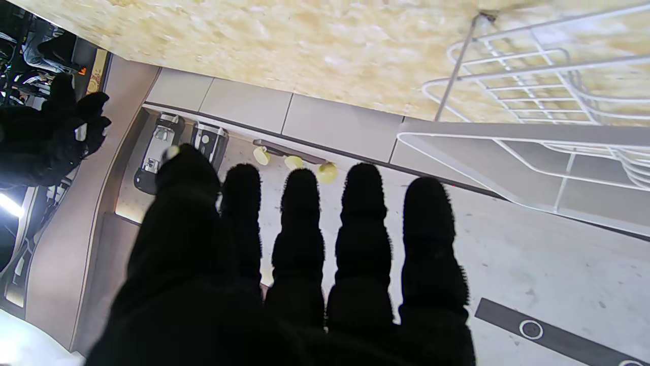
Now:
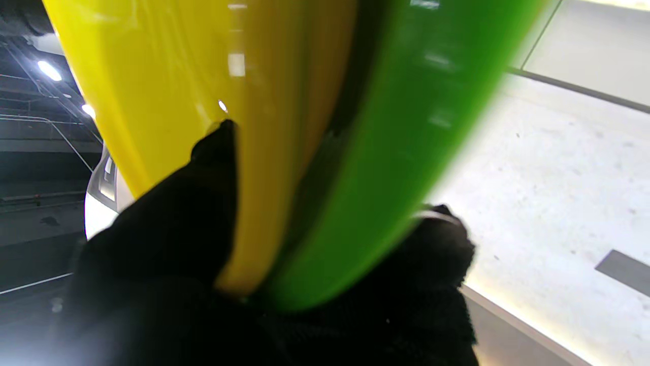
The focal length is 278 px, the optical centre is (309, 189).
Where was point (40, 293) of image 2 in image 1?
out of view
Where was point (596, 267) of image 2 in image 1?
[477, 314]
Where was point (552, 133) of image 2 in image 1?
hidden
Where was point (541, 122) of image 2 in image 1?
hidden
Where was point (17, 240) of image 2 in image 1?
out of view
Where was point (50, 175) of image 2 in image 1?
out of view
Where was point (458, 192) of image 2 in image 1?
hidden
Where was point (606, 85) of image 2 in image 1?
[446, 173]
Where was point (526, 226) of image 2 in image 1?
hidden
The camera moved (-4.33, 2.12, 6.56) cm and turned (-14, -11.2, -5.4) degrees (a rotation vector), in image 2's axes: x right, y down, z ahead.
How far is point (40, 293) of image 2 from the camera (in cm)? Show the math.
In image 1: out of view, so can't triangulate
Estimated depth ~ 235.4 cm
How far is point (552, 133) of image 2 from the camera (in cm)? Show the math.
In image 1: hidden, so can't triangulate
Estimated depth ~ 39.0 cm
